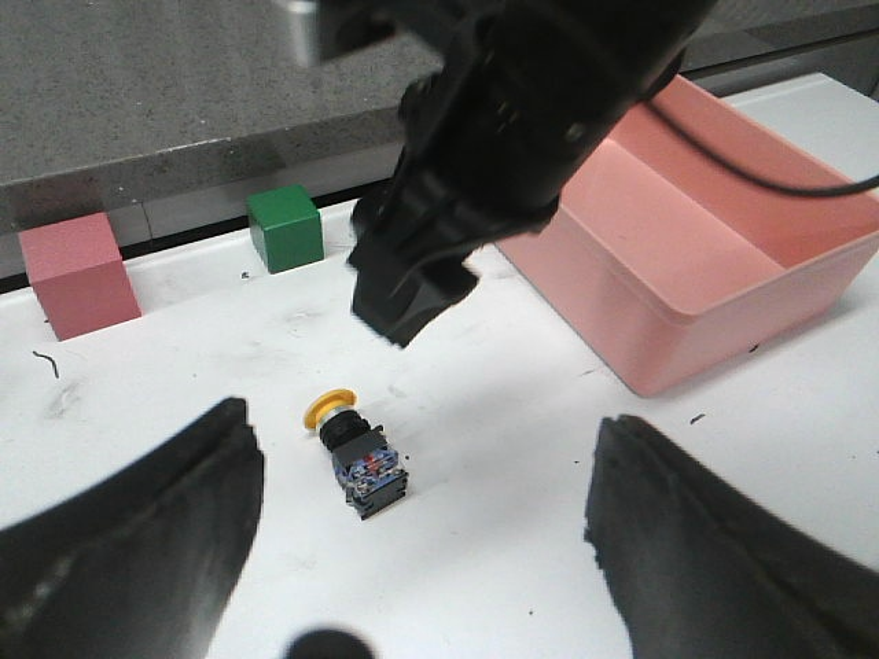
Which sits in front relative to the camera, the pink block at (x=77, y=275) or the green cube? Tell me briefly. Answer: Going with the pink block.
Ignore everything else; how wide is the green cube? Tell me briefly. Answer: About 0.060 meters, judging by the image.
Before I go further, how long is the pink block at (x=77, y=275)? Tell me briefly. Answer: Looks like 0.082 meters.
